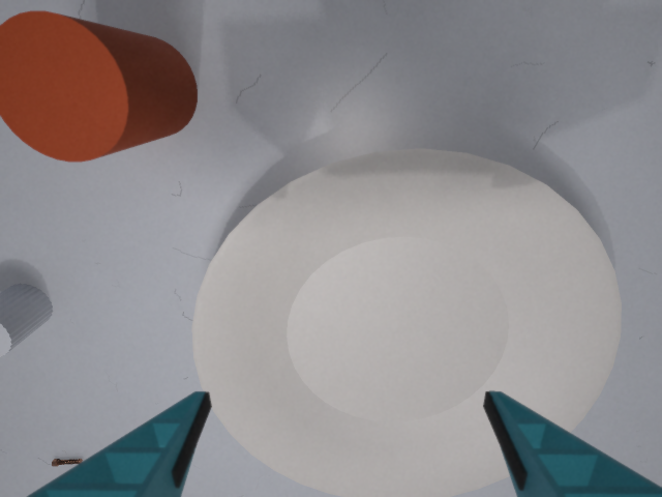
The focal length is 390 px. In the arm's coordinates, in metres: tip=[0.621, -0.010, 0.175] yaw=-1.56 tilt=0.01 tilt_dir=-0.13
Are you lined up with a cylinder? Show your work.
Cylinder: at (89, 86)
Where the gripper would land: (343, 261)
Gap right in the picture ≈ -0.074 m
Gap up in the picture ≈ 0.084 m
Picture right, in the arm's axes = (cos(yaw), sin(yaw)) = (cos(-1.56), sin(-1.56)) = (0.011, -1.000)
Picture up, in the arm's axes = (-sin(yaw), cos(yaw)) = (1.000, 0.011)
Move = gap right × picture right + gap up × picture up = -0.074 × (0.011, -1.000) + 0.084 × (1.000, 0.011) = (0.083, 0.075) m
New position = tip + move = (0.621, -0.010) + (0.083, 0.075) = (0.704, 0.065) m
Distance to move = √(0.083² + 0.075²) = 0.112 m
Lined up (within 0.02 m)? 0.112 ≥ 0.02, so no
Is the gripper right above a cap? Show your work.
Cap: at (21, 314)
Where the gripper would land: (343, 261)
Gap right in the picture ≈ -0.163 m
Gap up in the picture ≈ -0.020 m
Picture right, in the arm's axes = (cos(yaw), sin(yaw)) = (cos(-1.56), sin(-1.56)) = (0.011, -1.000)
Picture up, in the arm's axes = (-sin(yaw), cos(yaw)) = (1.000, 0.011)
Move = gap right × picture right + gap up × picture up = -0.163 × (0.011, -1.000) + (-0.020) × (1.000, 0.011) = (-0.022, 0.163) m
New position = tip + move = (0.621, -0.010) + (-0.022, 0.163) = (0.599, 0.153) m
Distance to move = √((-0.022)² + 0.163²) = 0.164 m
Lined up (within 0.02 m)? 0.164 ≥ 0.02, so no
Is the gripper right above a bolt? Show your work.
Bolt: at (65, 462)
Where the gripper would land: (343, 261)
Gap right in the picture ≈ -0.188 m
Gap up in the picture ≈ -0.145 m
Picture right, in the arm's axes = (cos(yaw), sin(yaw)) = (cos(-1.56), sin(-1.56)) = (0.011, -1.000)
Picture up, in the arm's axes = (-sin(yaw), cos(yaw)) = (1.000, 0.011)
Move = gap right × picture right + gap up × picture up = -0.188 × (0.011, -1.000) + (-0.145) × (1.000, 0.011) = (-0.147, 0.186) m
New position = tip + move = (0.621, -0.010) + (-0.147, 0.186) = (0.474, 0.176) m
Distance to move = √((-0.147)² + 0.186²) = 0.237 m
Lined up (within 0.02 m)? 0.237 ≥ 0.02, so no
